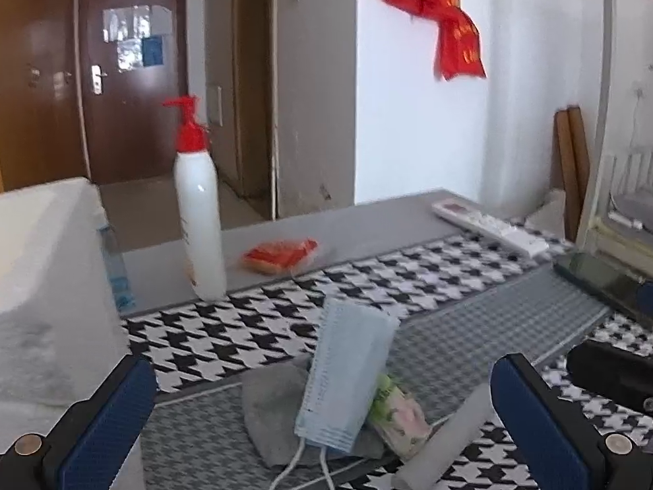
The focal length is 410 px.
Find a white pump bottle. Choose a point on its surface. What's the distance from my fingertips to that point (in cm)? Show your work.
Where the fingertips would meet: pixel (321, 345), depth ≈ 13.1 cm
White pump bottle: pixel (201, 229), depth ≈ 36.1 cm
Forward = object depth − fingertip depth = 36.1 − 13.1 = 23.0 cm
Right of the fingertips ≈ -11.0 cm
Down from the fingertips ≈ -4.4 cm
Straight-line distance = √(forward² + right² + down²) = √(23.0² + (-11.0)² + (-4.4)²) = 25.9 cm
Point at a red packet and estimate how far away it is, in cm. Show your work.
Location: (280, 255)
Edge pixels: (241, 263), (314, 252)
Size in the image = √((314 − 241)² + (263 − 252)²) = 74 px
Physical size ≈ 8.3 cm
Distance = focal length × physical size / size in the image = 410 × 8.3 / 74 = 46.0 cm
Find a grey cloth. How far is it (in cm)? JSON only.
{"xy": [270, 414], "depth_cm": 25.0}
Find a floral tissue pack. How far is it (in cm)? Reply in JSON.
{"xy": [402, 414], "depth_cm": 21.8}
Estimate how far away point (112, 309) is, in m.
0.25
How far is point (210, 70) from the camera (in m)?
3.21
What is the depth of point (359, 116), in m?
1.42
